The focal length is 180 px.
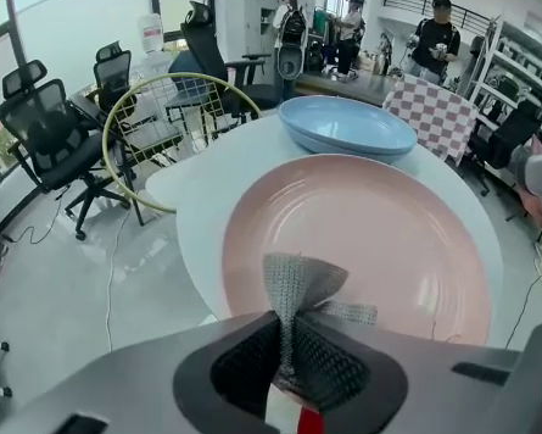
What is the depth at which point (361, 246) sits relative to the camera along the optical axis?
17.2 cm

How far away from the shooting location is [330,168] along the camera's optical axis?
0.714 ft

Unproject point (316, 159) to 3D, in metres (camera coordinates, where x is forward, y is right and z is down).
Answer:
(0.212, 0.054, -0.070)

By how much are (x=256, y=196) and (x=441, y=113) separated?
1.648 meters

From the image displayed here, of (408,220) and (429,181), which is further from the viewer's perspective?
(429,181)

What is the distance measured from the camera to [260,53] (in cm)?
219.0

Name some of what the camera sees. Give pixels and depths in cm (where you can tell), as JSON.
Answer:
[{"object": "small grey mesh cloth", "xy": [301, 274]}, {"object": "round pink plate", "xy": [378, 228], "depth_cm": 18.3}]

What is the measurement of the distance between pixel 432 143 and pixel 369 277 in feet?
5.402

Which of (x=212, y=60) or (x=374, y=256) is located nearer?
(x=374, y=256)

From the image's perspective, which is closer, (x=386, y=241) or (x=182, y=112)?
(x=386, y=241)

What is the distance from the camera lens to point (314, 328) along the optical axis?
74 mm

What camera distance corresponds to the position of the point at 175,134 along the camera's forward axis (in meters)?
0.919

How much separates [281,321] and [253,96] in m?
1.387

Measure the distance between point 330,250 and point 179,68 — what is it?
194.8 centimetres

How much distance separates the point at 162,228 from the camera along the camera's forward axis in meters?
1.028

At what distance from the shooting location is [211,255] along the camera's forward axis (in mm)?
172

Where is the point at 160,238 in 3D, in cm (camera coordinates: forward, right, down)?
(98.5, -64.4, 12.2)

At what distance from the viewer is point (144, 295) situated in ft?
2.555
